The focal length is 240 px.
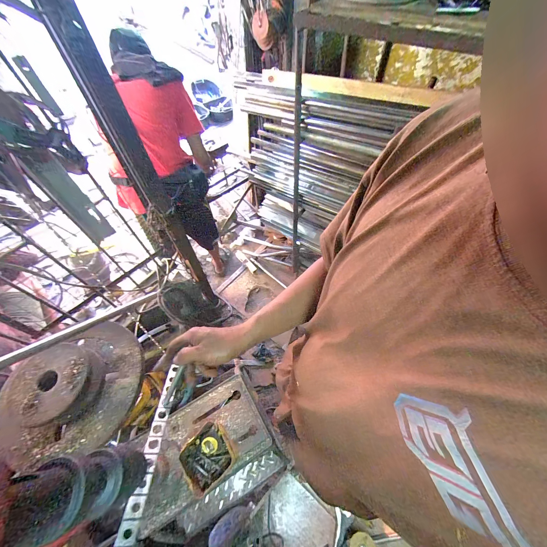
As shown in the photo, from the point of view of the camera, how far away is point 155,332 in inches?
37.02

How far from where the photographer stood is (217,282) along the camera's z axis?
162.4 centimetres

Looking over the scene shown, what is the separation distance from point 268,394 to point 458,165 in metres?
1.223

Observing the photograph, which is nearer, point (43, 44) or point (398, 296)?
point (398, 296)

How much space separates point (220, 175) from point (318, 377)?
4.956 feet

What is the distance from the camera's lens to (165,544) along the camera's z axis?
2.228 feet

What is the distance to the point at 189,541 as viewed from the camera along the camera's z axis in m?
0.705

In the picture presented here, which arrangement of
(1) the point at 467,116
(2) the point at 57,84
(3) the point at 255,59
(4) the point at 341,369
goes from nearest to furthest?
1. (1) the point at 467,116
2. (4) the point at 341,369
3. (2) the point at 57,84
4. (3) the point at 255,59

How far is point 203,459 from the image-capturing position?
643 millimetres

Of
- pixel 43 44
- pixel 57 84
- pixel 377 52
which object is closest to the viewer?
pixel 43 44

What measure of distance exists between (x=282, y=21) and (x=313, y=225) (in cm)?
86.7

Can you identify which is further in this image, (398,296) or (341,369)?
(341,369)

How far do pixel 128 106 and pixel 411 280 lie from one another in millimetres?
998

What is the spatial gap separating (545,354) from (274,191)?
1.138 meters

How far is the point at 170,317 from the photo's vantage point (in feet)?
3.202

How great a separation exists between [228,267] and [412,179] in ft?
4.950

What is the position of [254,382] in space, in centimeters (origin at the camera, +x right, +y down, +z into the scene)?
(-9.3, 54.4, 119.3)

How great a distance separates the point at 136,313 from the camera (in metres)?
0.925

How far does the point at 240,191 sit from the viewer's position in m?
1.794

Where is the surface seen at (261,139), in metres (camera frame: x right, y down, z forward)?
(-0.058, -0.659, 1.173)

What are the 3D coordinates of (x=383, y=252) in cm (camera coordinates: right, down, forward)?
(9.4, -1.8, 20.4)

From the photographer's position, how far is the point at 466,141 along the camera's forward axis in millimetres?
179
